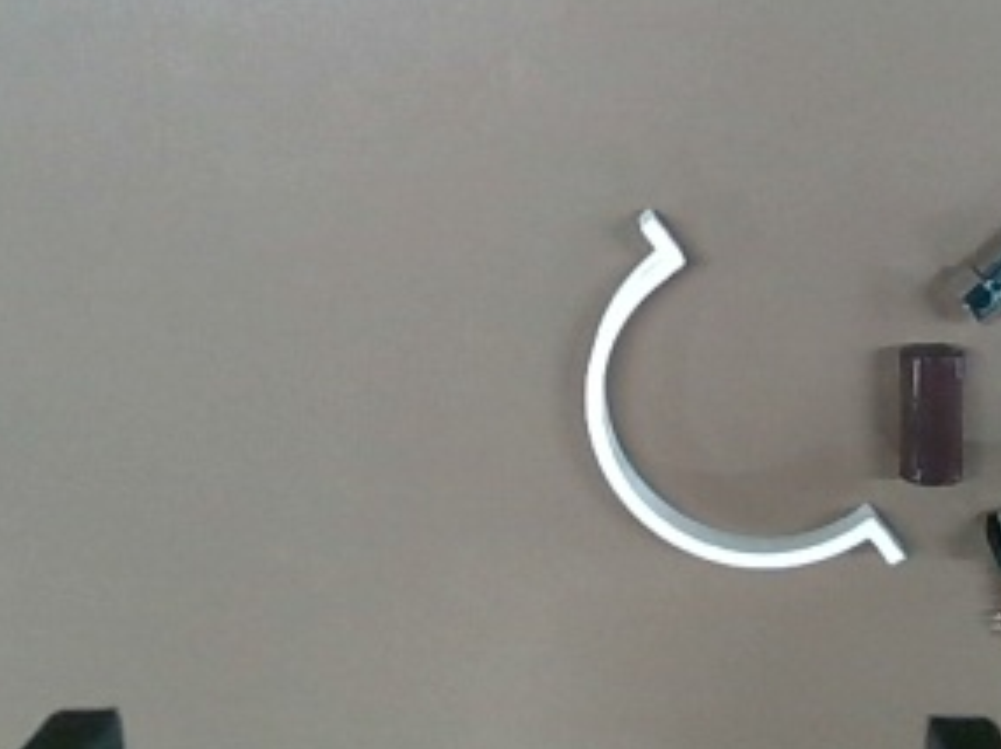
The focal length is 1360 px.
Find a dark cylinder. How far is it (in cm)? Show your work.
Location: (929, 362)
Endpoints: (934, 344), (934, 484)
Apparent size = 484 - 344 = 140 px
Actual size: about 6.5 cm
Depth = focal length * actual size / apparent size = 1360 * 6.5 / 140 = 63.1 cm
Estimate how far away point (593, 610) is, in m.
0.668
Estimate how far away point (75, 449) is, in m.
0.672
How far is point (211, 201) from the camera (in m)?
0.645
